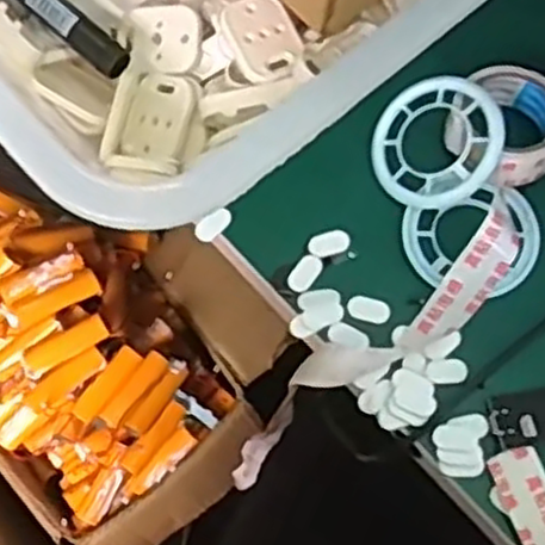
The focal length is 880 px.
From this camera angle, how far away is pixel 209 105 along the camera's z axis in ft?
1.229

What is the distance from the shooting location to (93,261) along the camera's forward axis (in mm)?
743

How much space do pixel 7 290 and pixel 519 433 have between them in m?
0.466

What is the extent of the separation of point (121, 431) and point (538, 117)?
0.457 m

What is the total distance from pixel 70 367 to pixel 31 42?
375mm

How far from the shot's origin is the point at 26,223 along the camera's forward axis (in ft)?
2.384

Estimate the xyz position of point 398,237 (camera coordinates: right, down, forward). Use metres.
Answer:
(0.055, -0.015, 0.388)

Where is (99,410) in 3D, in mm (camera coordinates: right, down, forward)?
(-143, 114, 721)

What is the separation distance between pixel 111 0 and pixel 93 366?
37.7 cm

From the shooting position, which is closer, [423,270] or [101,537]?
[423,270]

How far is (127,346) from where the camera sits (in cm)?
72.7

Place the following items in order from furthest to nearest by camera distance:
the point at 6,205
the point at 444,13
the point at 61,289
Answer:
1. the point at 6,205
2. the point at 61,289
3. the point at 444,13

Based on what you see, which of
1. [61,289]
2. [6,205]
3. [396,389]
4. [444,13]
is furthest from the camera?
[6,205]

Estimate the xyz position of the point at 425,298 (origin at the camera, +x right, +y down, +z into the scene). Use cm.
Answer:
(6.5, 1.1, 37.8)

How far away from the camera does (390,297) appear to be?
380 mm

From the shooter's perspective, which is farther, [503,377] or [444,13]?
[503,377]

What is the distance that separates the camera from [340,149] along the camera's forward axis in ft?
1.313

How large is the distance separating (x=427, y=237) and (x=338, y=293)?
0.158 ft

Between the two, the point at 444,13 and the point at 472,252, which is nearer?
the point at 444,13

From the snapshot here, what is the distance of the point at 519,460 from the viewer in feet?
1.167

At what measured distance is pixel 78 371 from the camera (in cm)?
70.4

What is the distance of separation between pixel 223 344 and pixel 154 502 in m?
0.153

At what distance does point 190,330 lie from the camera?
80.3cm
